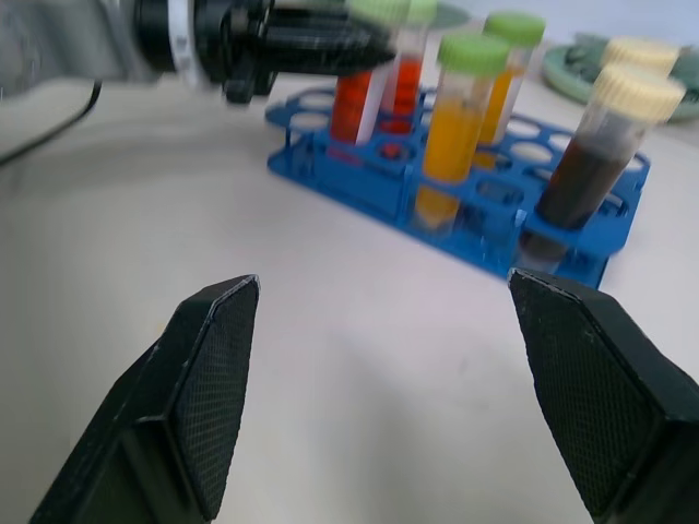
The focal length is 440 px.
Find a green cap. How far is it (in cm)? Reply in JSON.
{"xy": [518, 27], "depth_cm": 24.4}
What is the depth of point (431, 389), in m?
0.196
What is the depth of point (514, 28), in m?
0.245
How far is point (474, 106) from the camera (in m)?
0.220
